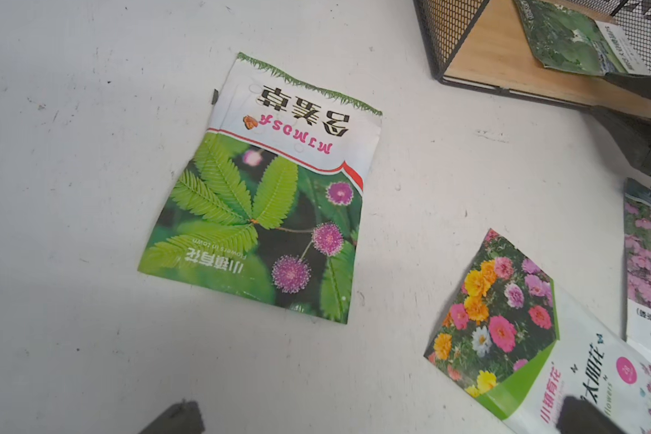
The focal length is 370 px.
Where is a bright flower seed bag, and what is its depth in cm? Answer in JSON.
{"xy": [256, 228], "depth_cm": 20.6}
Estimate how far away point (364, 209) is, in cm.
23.9
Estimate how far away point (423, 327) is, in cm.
21.8
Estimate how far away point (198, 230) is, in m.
0.195
